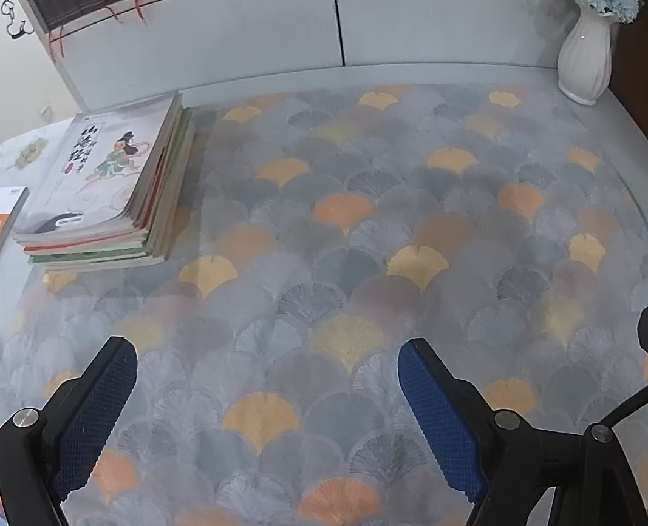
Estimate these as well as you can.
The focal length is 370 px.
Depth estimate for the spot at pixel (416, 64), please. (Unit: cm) Approximately 51.9 cm
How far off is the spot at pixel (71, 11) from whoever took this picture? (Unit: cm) Approximately 39.2 cm
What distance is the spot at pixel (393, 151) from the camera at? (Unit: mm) Approximately 403 mm
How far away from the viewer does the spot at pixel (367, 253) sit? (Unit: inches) Approximately 13.2 in
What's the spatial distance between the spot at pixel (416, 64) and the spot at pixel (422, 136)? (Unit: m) Approximately 0.196 m
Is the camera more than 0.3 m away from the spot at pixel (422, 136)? Yes
